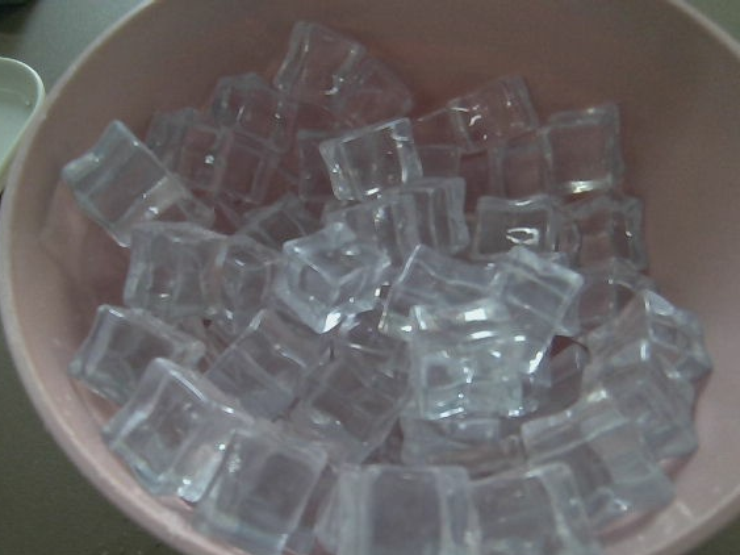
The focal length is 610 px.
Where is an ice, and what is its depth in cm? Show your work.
Position in the image: (125, 338)
Endpoints: (115, 401), (156, 320)
Apparent span = sqrt((156 - 115)**2 + (401 - 320)**2) = 91 px
Real span ~ 2.5 cm
Distance from the camera = focal length * real span / apparent span = 610 * 2.5 / 91 = 16.8 cm
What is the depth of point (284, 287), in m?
0.192
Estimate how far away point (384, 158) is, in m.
0.220
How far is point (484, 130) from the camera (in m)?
0.227
